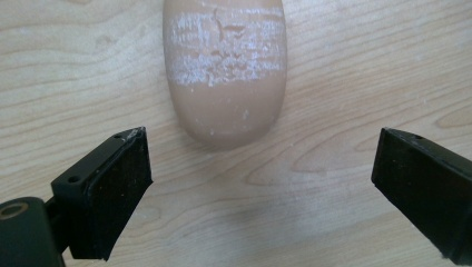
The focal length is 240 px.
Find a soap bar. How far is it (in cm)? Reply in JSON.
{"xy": [225, 39], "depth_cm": 10.2}
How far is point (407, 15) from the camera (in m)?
0.13
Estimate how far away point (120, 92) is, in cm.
13.1
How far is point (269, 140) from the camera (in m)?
0.14
